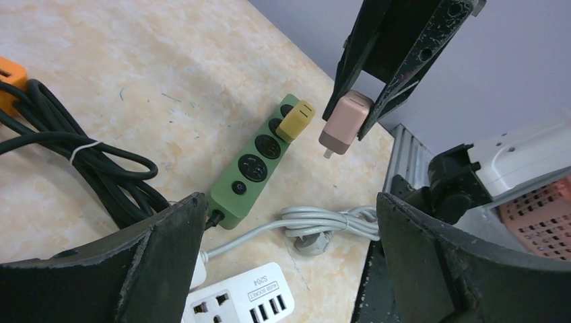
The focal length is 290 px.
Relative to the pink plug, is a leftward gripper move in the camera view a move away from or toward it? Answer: Away from
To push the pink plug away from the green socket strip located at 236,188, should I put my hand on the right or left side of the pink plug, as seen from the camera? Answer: Left
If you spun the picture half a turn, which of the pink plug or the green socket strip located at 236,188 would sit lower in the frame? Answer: The pink plug
